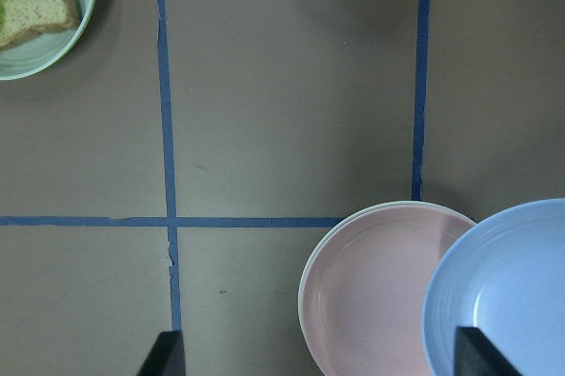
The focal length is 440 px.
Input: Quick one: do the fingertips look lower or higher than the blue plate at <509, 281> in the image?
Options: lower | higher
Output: lower
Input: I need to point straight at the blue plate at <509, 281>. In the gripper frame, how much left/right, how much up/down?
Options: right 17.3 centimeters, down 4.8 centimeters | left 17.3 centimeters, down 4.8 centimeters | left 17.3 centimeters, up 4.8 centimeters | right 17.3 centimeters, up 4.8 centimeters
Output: right 17.3 centimeters, down 4.8 centimeters
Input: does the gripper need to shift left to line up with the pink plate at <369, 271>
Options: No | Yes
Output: No
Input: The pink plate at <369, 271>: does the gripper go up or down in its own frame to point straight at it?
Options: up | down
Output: down
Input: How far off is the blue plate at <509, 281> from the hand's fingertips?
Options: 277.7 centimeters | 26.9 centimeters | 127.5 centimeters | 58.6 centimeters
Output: 26.9 centimeters
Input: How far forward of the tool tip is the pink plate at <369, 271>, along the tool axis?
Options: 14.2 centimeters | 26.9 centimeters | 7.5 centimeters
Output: 26.9 centimeters
